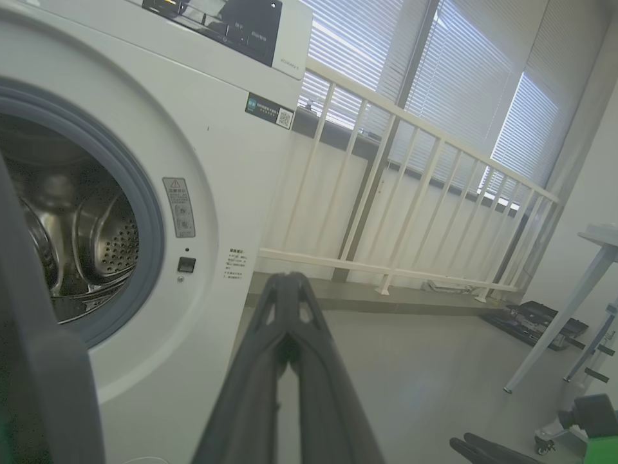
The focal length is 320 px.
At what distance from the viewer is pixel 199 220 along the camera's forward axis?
1.353 feet

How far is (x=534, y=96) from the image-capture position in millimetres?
2018

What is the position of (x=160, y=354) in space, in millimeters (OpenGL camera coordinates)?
(-208, -172, -440)

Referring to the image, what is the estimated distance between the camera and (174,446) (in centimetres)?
49.4

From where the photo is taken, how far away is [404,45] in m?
1.486

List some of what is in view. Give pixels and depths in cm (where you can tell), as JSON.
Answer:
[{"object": "dark case", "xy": [534, 322], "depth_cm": 195.4}, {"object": "white railing", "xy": [399, 194], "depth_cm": 161.2}, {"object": "white stand", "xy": [592, 270]}]

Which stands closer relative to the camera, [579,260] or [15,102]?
[15,102]

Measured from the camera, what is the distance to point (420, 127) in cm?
150.4

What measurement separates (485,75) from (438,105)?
369mm

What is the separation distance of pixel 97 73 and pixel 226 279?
0.284 metres

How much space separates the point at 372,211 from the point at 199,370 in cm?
125.5

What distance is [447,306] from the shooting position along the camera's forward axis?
1847 mm

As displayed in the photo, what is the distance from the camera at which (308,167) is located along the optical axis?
1.377m

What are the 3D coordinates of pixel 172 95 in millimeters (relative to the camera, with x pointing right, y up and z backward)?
(-152, 152, -341)

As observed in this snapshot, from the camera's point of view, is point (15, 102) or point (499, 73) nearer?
point (15, 102)

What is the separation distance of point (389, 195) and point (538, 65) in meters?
1.364

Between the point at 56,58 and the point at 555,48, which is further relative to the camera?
the point at 555,48

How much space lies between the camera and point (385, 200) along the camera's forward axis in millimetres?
1596
